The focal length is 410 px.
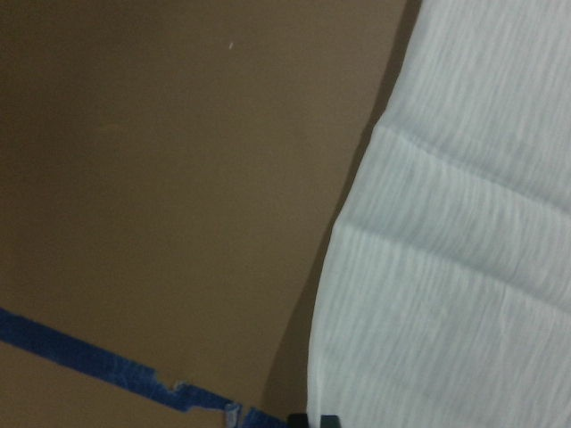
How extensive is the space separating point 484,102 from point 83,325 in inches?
7.51

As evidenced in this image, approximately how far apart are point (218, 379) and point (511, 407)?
127 mm

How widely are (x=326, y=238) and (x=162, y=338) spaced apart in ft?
0.243

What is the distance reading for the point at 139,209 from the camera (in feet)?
0.509

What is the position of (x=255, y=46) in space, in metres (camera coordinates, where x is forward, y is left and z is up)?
(0.168, 0.012, 0.069)

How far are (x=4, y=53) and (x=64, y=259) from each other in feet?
0.254

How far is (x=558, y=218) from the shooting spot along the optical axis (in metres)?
0.186

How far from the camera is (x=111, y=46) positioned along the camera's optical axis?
15.6 centimetres

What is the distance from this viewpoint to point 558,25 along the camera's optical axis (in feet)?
0.656

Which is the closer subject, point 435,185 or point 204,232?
point 204,232

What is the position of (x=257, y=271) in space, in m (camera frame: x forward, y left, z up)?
(0.163, 0.011, -0.022)

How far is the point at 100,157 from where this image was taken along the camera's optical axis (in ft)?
0.502

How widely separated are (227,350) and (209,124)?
3.46 inches

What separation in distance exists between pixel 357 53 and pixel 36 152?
0.132m

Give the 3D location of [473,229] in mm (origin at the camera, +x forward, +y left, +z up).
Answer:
(181, -82, -6)

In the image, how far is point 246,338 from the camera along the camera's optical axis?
0.161 m

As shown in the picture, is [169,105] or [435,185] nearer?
[169,105]

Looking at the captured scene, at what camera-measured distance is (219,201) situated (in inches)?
6.36

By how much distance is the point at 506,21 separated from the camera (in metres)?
0.194

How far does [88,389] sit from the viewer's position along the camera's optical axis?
147 mm
